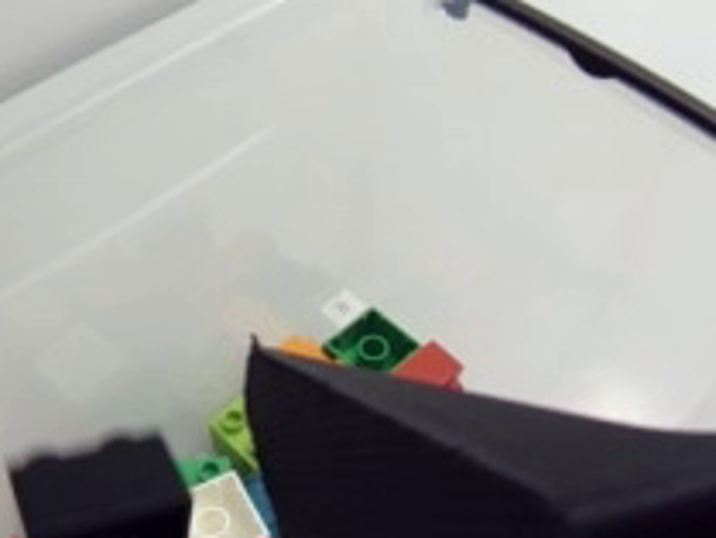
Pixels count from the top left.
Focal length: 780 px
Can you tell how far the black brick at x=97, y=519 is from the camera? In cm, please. The depth is 12.4cm.
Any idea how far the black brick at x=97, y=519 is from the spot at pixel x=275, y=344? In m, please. Best guess: 0.195m.
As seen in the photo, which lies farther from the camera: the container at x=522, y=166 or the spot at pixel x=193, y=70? I think the container at x=522, y=166.
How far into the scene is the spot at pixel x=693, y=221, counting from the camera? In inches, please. Its depth is about 8.5in.
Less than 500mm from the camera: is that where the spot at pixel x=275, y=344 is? Yes
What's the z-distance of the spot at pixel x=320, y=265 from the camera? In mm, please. Maybe 311mm.
